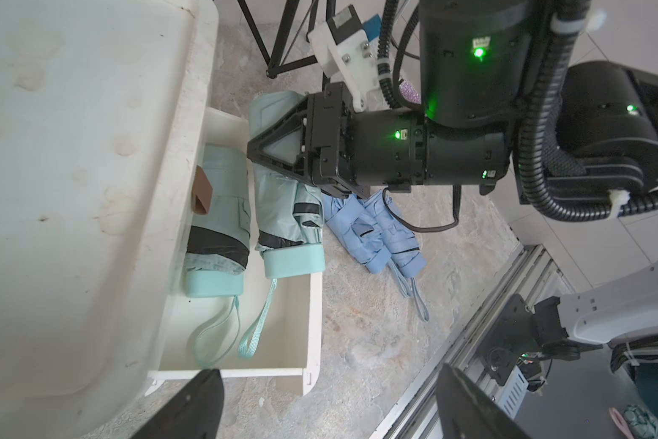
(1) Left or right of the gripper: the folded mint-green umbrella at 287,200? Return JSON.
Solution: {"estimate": "left"}
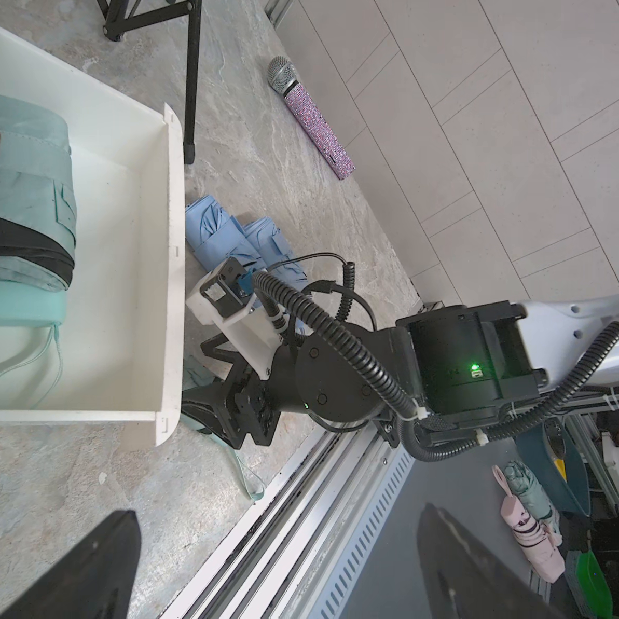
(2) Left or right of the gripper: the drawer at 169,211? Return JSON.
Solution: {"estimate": "left"}
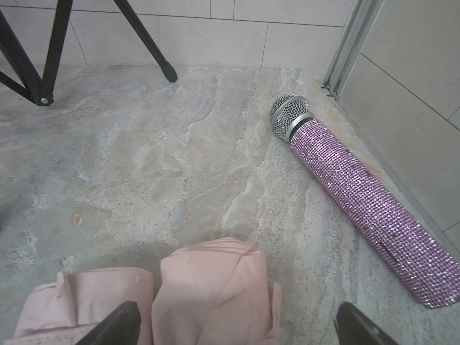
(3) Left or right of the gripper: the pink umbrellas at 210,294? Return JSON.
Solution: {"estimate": "left"}
